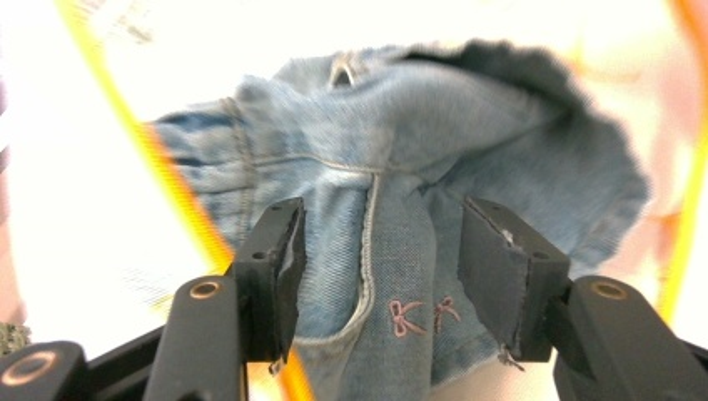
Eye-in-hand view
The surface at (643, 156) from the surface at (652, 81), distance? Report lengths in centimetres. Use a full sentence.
Going straight from the surface at (643, 156) to the surface at (652, 81) covers 5.3 centimetres.
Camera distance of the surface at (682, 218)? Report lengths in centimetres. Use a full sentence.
From the lens, the surface at (682, 218) is about 16.2 centimetres away.
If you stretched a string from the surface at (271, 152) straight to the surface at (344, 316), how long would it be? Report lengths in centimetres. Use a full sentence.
distance from the surface at (271, 152) to the surface at (344, 316) is roughly 6.4 centimetres
